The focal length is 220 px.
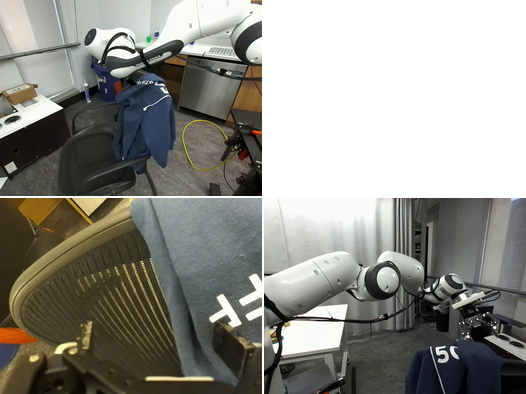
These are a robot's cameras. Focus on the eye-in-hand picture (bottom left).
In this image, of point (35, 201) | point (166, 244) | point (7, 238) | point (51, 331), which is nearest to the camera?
point (166, 244)

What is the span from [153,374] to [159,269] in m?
0.350

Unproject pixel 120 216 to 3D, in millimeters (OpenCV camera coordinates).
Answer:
(-11, -77, 217)

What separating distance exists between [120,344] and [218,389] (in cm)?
29.0

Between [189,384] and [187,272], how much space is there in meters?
0.088

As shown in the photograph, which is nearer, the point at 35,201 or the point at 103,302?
the point at 103,302

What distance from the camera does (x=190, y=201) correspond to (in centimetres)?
16.6

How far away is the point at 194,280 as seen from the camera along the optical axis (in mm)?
161

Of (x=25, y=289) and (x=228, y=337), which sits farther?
(x=25, y=289)

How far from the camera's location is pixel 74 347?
0.115m

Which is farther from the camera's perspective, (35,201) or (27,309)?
(35,201)

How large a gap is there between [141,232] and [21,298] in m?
0.189

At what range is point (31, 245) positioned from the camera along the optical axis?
77.9 centimetres

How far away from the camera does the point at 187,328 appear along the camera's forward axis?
0.178 meters

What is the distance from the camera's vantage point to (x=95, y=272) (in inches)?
10.11

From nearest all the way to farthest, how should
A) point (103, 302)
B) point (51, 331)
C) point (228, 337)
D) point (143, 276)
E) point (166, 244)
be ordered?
point (228, 337) < point (166, 244) < point (143, 276) < point (103, 302) < point (51, 331)

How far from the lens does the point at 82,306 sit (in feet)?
0.980

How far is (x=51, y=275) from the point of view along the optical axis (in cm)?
26.3

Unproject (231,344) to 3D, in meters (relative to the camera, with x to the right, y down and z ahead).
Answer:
(0.060, 0.029, 0.139)

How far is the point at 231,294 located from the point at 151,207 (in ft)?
0.307

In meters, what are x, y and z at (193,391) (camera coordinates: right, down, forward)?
(0.025, 0.038, 0.090)

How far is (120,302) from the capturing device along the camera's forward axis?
0.972 feet

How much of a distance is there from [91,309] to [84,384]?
0.208 m
